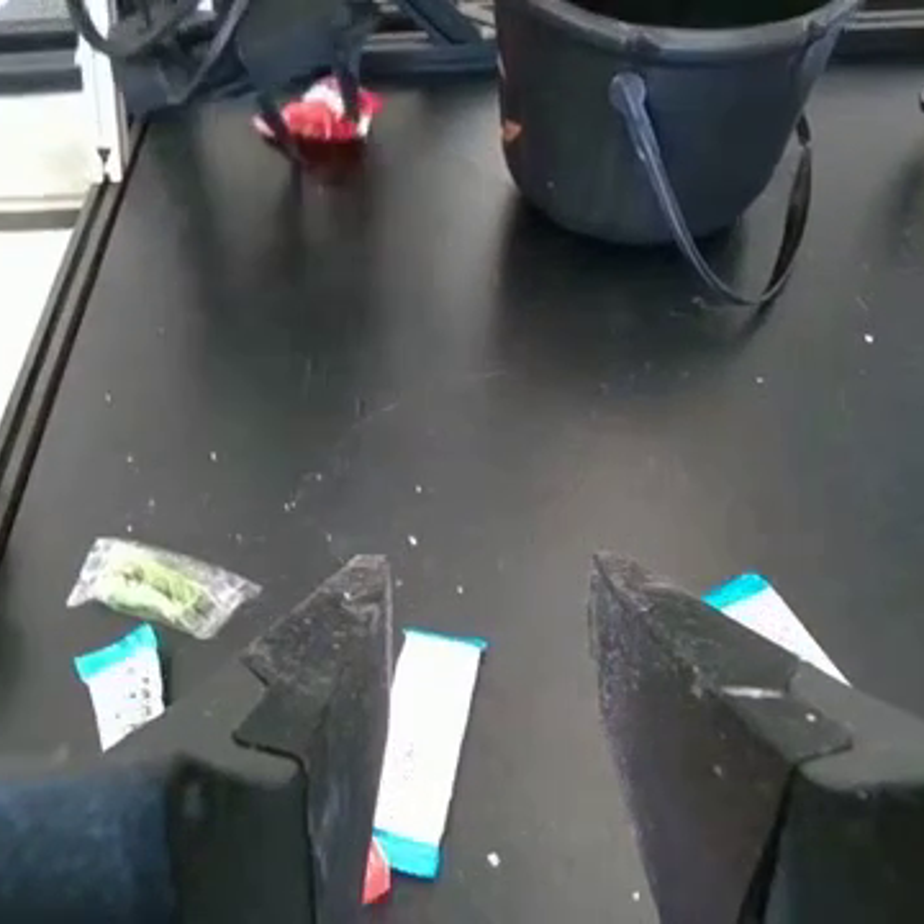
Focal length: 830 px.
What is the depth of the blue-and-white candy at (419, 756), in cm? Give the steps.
True size ≈ 8.5 cm
Opposite edges: (394, 872), (446, 634)
Size in pixels = sqrt((446 - 394)^2 + (872 - 634)^2) = 244 px
Depth = focal length * true size / size in pixels = 830 * 8.5 / 244 = 28.9 cm
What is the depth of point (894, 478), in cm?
36.6
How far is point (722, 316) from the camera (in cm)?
42.7
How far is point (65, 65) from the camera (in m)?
0.585
